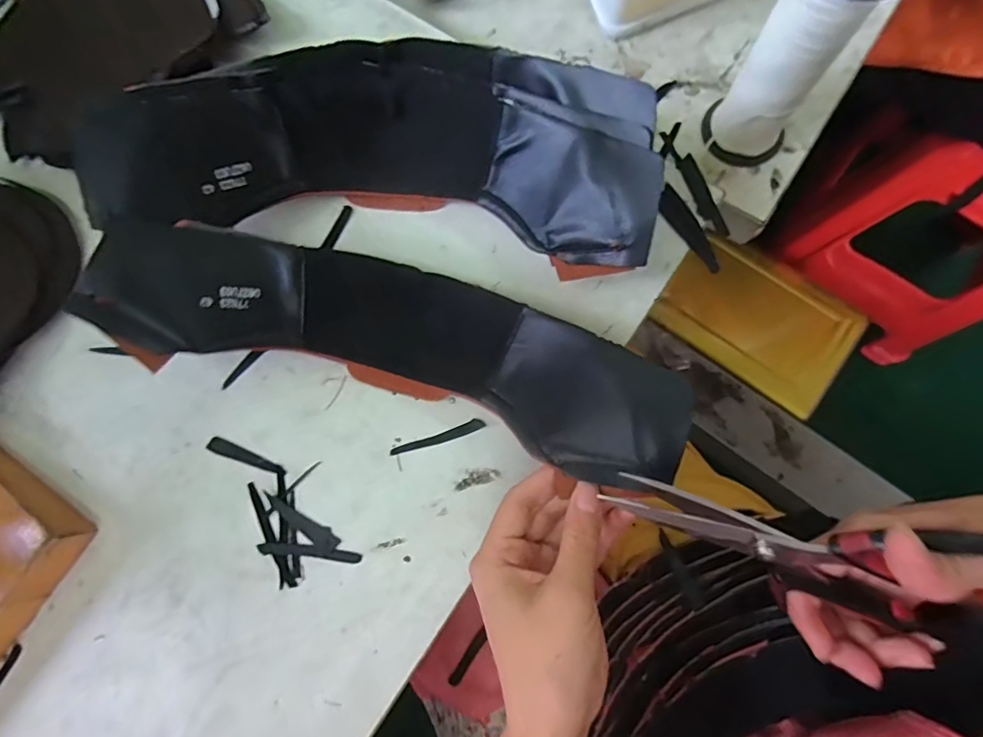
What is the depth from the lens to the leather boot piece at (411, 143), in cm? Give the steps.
Edges: (81, 120), (662, 161)
Real span across the view ≈ 36.6 cm
Apparent span = √((662 - 81)² + (161 - 120)²) = 582 px
Focal length ≈ 520 px
Distance from the camera = focal length · real span / apparent span = 520 · 36.6 / 582 = 32.7 cm
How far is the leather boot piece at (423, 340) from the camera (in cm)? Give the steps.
Edges: (93, 253), (691, 430)
Real span across the view ≈ 36.4 cm
Apparent span = √((691 - 93)² + (430 - 253)²) = 624 px
Distance from the camera = focal length · real span / apparent span = 520 · 36.4 / 624 = 30.3 cm
